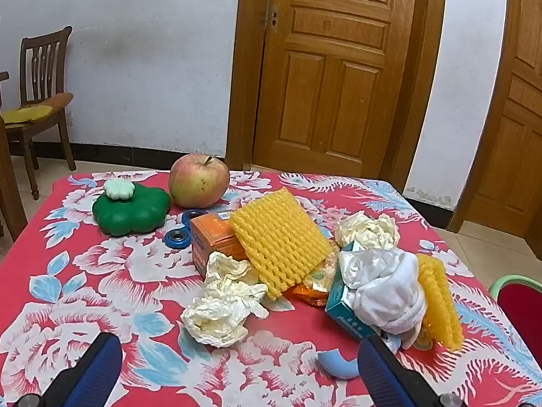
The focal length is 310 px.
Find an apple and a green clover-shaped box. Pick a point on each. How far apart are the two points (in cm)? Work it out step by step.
Apple: pixel (198, 177), depth ≈ 34.8 cm
Green clover-shaped box: pixel (144, 212), depth ≈ 33.4 cm
Offset across the image ≈ 7.1 cm
Depth offset = 34.8 − 33.4 = 1.4 cm
Straight-line distance = √(offset across the image² + depth offset²) = √(7.1² + 1.4²) = 7.2 cm
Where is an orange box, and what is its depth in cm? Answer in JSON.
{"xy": [212, 233], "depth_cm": 26.0}
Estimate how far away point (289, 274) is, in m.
0.25
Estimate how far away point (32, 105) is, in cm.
140.5
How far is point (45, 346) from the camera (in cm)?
20.8
